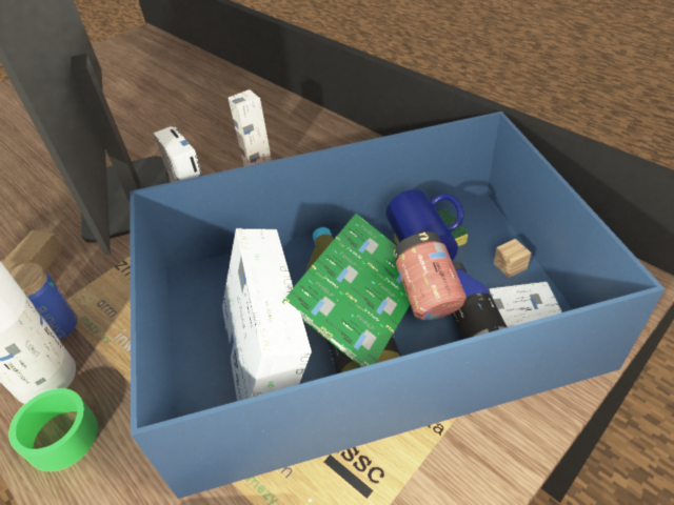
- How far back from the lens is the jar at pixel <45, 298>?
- around 786 mm
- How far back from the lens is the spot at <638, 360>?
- around 1002 mm
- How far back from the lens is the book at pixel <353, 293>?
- around 709 mm
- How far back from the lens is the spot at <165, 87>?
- around 1377 mm
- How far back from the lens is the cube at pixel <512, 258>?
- around 847 mm
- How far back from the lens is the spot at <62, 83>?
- around 792 mm
